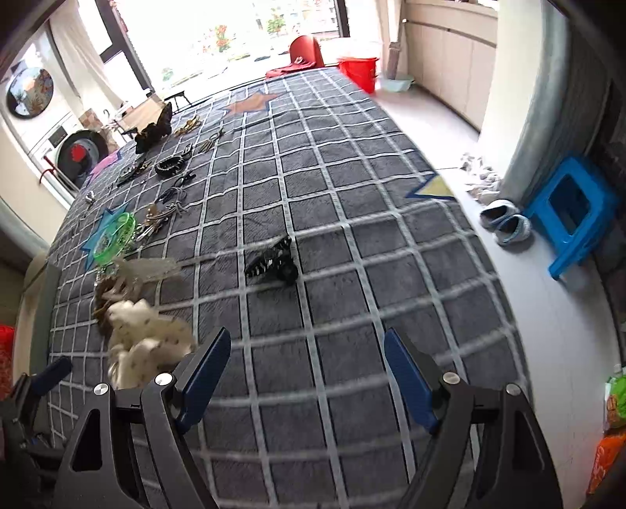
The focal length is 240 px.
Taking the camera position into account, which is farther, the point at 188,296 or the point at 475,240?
the point at 188,296

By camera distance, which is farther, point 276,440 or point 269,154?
point 269,154

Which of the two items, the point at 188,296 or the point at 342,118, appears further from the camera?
the point at 342,118

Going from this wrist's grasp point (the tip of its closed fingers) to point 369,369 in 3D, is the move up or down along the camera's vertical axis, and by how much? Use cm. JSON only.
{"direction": "down", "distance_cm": 2.4}

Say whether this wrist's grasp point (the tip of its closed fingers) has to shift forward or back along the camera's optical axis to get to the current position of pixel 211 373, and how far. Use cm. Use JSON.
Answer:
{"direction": "back", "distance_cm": 4.2}

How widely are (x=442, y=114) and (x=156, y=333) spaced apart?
1.784m

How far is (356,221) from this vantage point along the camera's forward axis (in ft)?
0.607

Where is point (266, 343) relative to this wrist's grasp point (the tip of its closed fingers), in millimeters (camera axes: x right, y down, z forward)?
(-27, 13, 21)

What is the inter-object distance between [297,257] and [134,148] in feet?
1.848

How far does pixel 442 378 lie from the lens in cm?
7.0

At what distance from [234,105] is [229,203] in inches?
12.07

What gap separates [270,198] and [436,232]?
14.6cm

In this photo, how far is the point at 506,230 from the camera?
71.4 centimetres

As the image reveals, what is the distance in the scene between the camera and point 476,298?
13.1 cm

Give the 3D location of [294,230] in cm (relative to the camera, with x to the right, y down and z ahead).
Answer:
(-0.9, -3.0, 19.1)

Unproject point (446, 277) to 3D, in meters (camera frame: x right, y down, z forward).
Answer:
(0.096, 0.006, 0.145)

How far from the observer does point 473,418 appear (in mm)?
57

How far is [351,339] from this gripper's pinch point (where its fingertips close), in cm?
3.0

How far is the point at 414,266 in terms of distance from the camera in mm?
155

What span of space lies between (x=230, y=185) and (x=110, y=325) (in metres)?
0.193

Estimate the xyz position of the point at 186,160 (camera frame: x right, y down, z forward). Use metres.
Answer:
(-0.177, -0.157, 0.298)

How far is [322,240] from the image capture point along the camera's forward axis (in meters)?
0.182

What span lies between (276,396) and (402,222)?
0.507 feet

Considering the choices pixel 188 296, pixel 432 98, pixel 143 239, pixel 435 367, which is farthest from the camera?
pixel 432 98

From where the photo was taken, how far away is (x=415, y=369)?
0.254ft

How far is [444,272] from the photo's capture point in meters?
0.147

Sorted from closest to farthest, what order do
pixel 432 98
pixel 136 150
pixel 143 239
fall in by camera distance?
pixel 143 239
pixel 136 150
pixel 432 98
